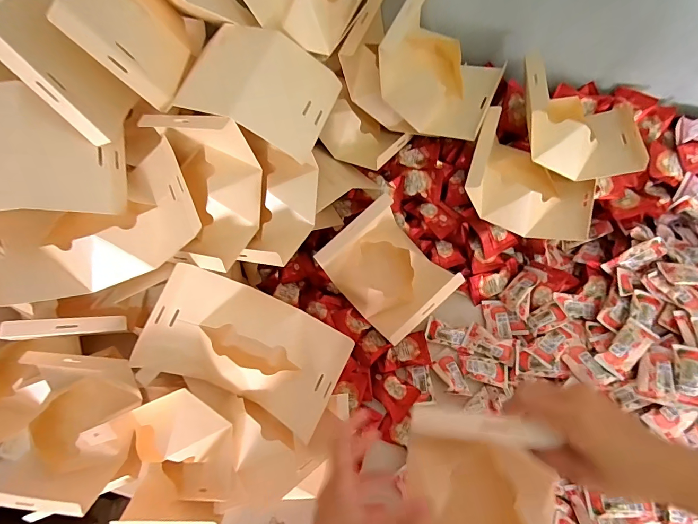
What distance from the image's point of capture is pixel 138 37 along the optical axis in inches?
15.24

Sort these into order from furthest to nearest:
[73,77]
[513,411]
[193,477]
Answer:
[193,477] > [73,77] > [513,411]

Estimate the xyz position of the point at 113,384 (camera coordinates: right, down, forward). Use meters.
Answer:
(-0.302, 0.158, 0.466)

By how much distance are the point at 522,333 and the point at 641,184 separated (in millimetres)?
284

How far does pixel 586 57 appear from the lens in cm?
50.8

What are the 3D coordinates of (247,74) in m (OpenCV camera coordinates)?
(-0.109, -0.203, 0.393)

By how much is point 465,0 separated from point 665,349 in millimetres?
522

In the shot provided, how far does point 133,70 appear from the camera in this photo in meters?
0.385

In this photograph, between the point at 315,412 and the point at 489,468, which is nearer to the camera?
the point at 489,468

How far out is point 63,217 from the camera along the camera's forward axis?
15.90 inches

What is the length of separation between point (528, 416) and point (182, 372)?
0.367 metres

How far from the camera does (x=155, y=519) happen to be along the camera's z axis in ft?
1.457

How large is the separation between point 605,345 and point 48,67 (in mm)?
715

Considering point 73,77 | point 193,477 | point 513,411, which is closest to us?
point 513,411

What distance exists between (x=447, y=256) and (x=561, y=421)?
0.983ft

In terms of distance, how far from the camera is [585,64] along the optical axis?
517 mm

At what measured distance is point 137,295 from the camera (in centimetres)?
50.3

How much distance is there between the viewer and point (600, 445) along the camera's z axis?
254 mm

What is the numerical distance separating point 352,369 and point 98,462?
338 mm

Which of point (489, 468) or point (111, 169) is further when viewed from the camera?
point (111, 169)

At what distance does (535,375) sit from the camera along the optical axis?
0.502 m

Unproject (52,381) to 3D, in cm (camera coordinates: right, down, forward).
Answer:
(-38.3, 15.4, 46.9)

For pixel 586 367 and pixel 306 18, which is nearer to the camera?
pixel 306 18
